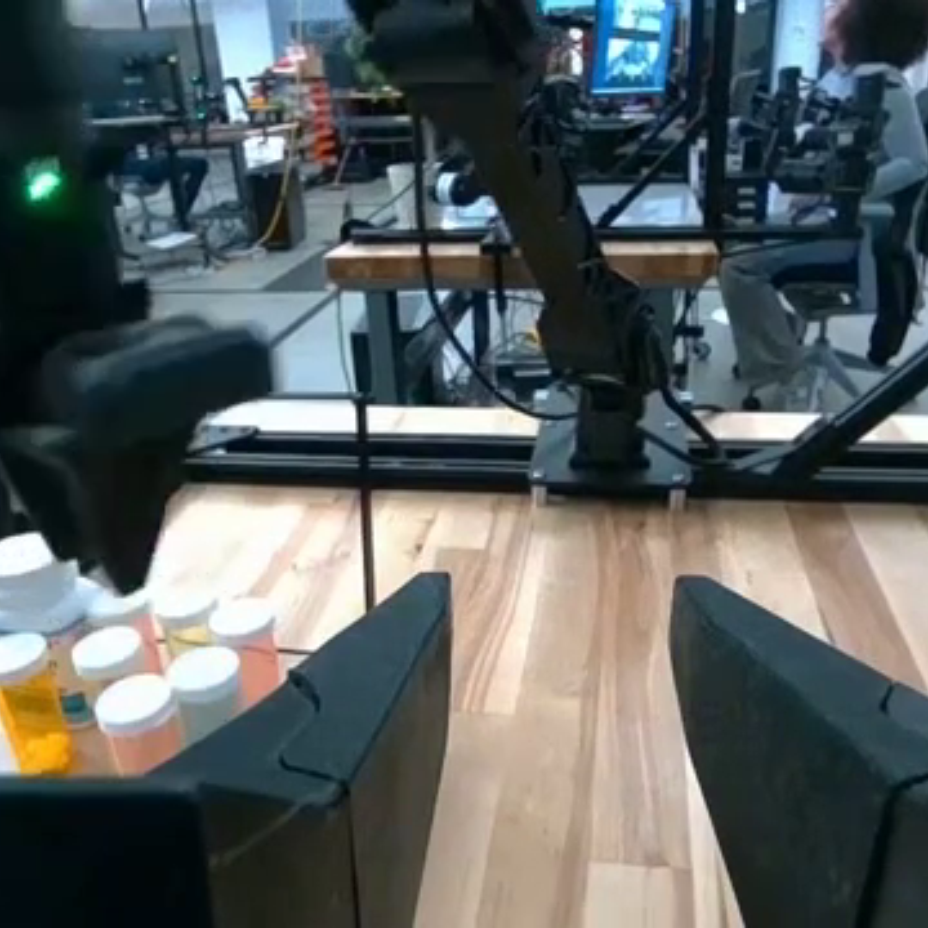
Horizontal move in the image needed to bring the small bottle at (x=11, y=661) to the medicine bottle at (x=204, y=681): right.
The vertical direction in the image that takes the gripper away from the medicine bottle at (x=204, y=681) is up.
